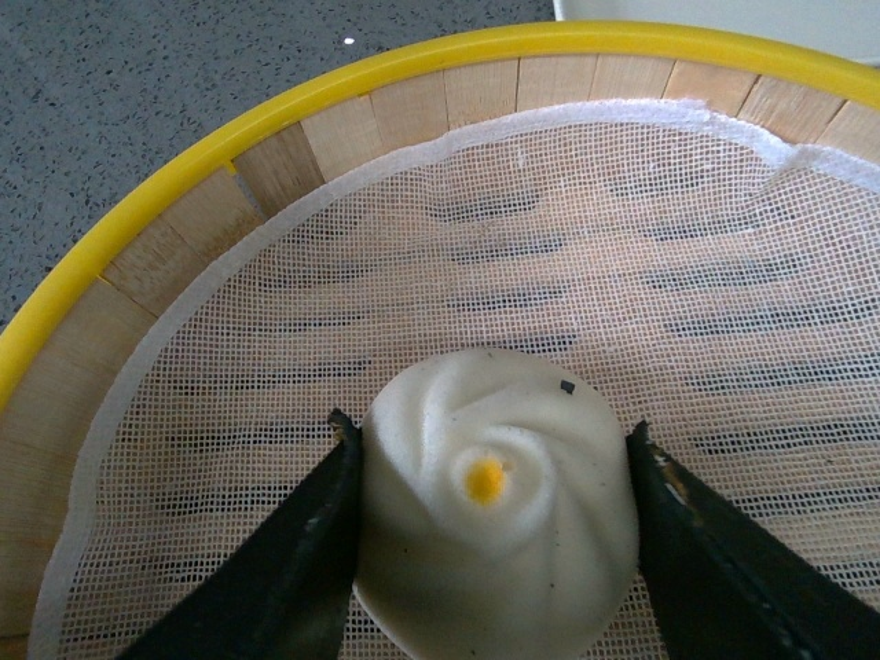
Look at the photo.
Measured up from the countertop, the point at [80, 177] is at 0.000 metres.
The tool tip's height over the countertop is 0.043 metres.
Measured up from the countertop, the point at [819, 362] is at 0.027 metres.
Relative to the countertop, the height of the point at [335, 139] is 0.052 metres.
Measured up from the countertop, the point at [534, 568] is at 0.063 metres.
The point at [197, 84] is 0.000 metres above the countertop.
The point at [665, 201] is 0.032 metres above the countertop.
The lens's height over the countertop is 0.145 metres.
